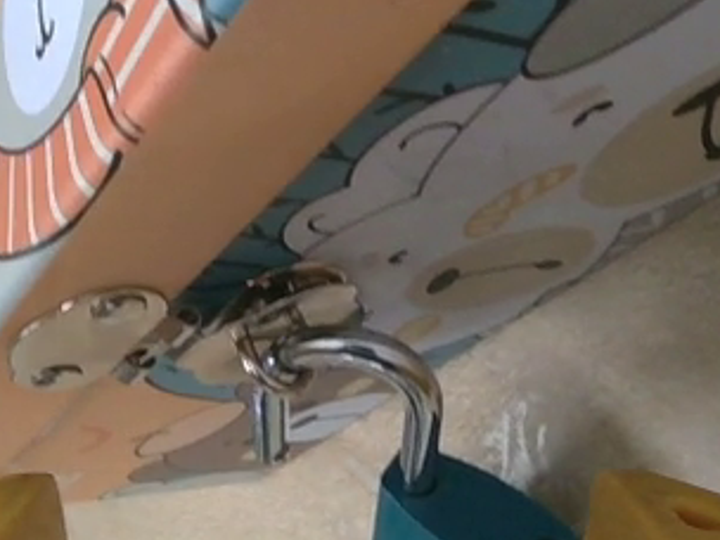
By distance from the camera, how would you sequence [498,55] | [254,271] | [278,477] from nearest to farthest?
[498,55] → [254,271] → [278,477]

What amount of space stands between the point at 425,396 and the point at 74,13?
55mm

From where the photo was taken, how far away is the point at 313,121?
0.07m

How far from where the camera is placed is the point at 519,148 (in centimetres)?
8.3

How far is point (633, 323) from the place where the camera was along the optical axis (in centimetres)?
11.6

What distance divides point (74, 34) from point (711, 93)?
55 millimetres

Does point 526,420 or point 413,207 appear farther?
point 526,420

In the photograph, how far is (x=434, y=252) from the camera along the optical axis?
100mm

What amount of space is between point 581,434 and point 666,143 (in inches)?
1.79

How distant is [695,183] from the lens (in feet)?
0.33

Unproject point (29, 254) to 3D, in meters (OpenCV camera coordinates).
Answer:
(-0.027, -0.001, 0.074)

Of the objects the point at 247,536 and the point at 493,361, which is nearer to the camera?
the point at 493,361

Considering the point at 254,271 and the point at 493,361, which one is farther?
the point at 493,361

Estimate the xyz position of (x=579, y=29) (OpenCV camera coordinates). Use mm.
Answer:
(16, -18, 68)

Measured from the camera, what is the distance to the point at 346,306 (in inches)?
3.97

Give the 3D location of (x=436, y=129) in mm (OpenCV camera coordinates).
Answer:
(6, -12, 76)

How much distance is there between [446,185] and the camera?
8.6 centimetres

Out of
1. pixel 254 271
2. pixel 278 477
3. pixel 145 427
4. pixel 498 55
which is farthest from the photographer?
pixel 278 477

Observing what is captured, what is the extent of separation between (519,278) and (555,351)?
0.01 metres

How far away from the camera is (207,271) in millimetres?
85

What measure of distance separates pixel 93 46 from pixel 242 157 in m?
0.01

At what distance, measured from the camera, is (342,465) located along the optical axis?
0.16 meters
